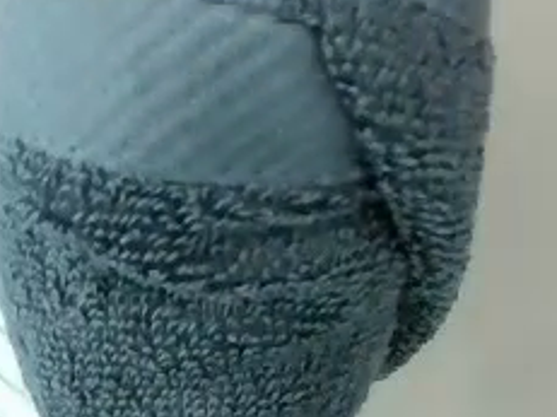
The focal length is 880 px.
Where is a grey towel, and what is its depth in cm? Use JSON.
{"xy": [239, 54], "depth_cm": 9.1}
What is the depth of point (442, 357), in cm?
25.8
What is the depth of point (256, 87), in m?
0.092
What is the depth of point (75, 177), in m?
0.098
